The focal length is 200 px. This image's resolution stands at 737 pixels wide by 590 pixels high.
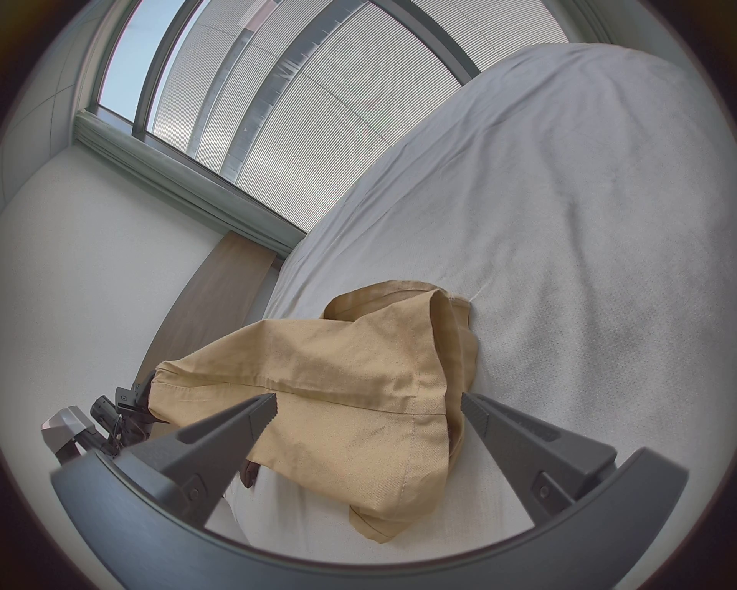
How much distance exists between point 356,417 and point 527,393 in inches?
4.83

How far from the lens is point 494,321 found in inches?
5.93

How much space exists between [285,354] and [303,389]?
4.7 cm

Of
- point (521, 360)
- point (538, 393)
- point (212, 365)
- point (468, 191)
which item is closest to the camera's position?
point (538, 393)

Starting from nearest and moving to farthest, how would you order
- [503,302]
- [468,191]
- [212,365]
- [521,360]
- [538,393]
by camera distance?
[538,393] → [521,360] → [503,302] → [212,365] → [468,191]

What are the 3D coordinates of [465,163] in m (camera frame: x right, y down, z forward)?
(0.171, -0.231, 0.288)

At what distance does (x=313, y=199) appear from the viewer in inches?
46.97

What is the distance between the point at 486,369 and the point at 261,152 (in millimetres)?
1439

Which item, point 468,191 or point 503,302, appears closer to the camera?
point 503,302

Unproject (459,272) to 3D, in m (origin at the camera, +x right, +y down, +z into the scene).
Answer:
(0.099, -0.025, 0.204)

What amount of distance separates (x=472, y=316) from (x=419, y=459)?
128 millimetres

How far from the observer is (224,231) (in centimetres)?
118.8

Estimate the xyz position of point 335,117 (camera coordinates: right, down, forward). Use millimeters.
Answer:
(-177, -954, 835)

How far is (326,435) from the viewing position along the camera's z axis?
12.6 centimetres

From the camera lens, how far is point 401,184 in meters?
0.456

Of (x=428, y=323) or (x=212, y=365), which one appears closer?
(x=428, y=323)

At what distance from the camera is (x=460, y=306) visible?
0.554ft

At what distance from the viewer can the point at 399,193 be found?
43.7 centimetres

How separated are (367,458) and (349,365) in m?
0.065

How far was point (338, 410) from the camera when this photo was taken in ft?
0.448

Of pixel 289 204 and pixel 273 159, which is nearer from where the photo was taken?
pixel 273 159

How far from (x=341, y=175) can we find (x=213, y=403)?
1.238 metres

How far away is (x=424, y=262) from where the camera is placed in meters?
0.257
